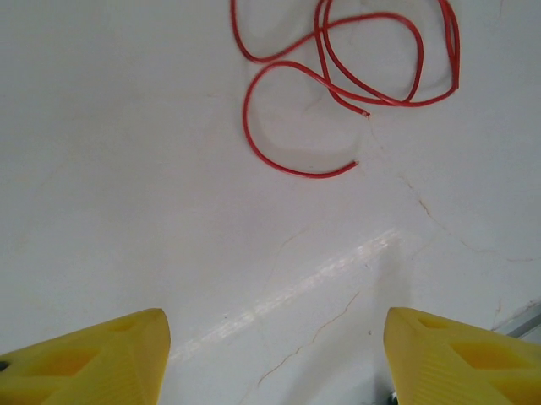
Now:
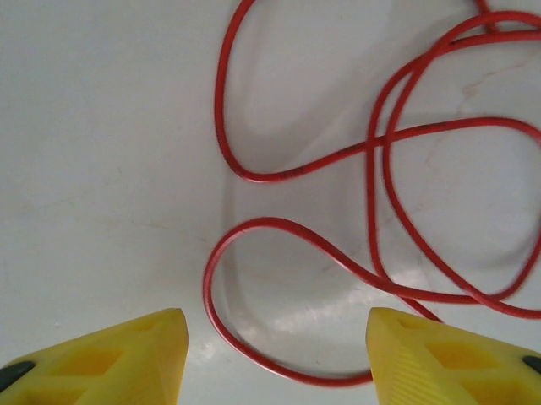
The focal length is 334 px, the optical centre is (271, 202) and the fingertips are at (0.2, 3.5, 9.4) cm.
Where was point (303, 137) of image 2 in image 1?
[280, 35]
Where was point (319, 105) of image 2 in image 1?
[286, 16]
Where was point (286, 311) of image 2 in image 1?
[289, 137]
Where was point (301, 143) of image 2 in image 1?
[280, 39]
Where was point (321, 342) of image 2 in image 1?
[312, 152]
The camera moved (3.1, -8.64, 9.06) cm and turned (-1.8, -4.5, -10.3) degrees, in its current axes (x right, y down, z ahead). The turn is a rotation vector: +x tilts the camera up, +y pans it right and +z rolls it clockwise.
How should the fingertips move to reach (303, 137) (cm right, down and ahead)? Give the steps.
Match in image 1: (280, 35)
Lens distortion: small
Corrected for the turn = (280, 35) rotated by (1.8, 4.5, 10.3) degrees = (338, 27)
Parallax in y = 27 - 137 = -110 px
Pixels from centre = 27 - 202 = -175 px
Depth = (focal length · move down - pixels from centre · move ahead) / parallax = (334 · (-8.64) - (-175) · 9.06) / (-110) = (-2885.76 - (-1585.5)) / (-110) = -1300.26 / (-110) = 11.8 cm
Right of the camera = (x - centre x) · depth / focal length = (303 - 271) · 11.8 / 334 = 1.1 cm
Down from the camera = (y - centre y) · depth / focal length = (137 - 202) · 11.8 / 334 = -2.3 cm
From the fingertips = (right, down, depth) - fingertips = (1.1, -2.3, 11.8) - (0.2, 3.5, 9.4) = (0.9, -5.8, 2.4) cm
If I closed now, would that point be between the fingertips? no
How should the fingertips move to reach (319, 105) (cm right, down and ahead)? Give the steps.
Match in image 1: (286, 16)
Lens distortion: small
Corrected for the turn = (286, 16) rotated by (1.8, 4.5, 10.3) degrees = (348, 8)
Parallax in y = 8 - 105 = -97 px
Pixels from centre = 8 - 202 = -194 px
Depth = (focal length · move down - pixels from centre · move ahead) / parallax = (334 · (-8.64) - (-194) · 9.06) / (-97) = (-2885.76 - (-1757.64)) / (-97) = -1128.12 / (-97) = 11.6 cm
Right of the camera = (x - centre x) · depth / focal length = (319 - 271) · 11.6 / 334 = 1.7 cm
Down from the camera = (y - centre y) · depth / focal length = (105 - 202) · 11.6 / 334 = -3.4 cm
From the fingertips = (right, down, depth) - fingertips = (1.7, -3.4, 11.6) - (0.2, 3.5, 9.4) = (1.5, -6.9, 2.2) cm
If I closed now, would that point be between the fingertips? no
